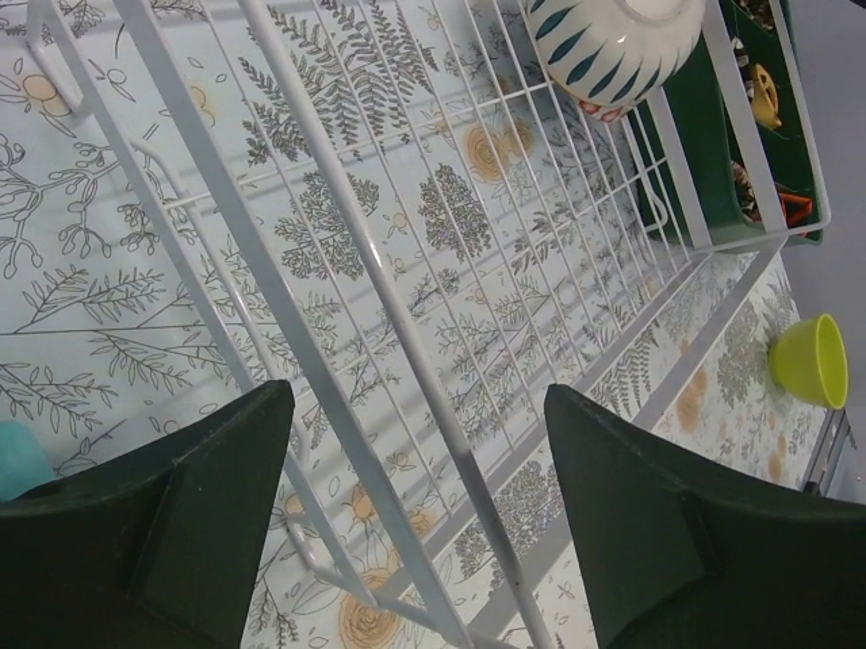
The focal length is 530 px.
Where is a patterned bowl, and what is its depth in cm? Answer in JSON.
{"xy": [609, 50], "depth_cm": 31.8}
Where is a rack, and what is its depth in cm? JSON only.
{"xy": [551, 244], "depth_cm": 39.6}
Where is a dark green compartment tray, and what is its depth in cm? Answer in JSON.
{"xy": [696, 102], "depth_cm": 41.2}
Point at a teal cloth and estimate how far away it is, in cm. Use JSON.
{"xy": [25, 469], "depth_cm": 17.7}
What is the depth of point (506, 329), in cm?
35.4
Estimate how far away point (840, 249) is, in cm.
69.7
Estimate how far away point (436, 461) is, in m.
0.303
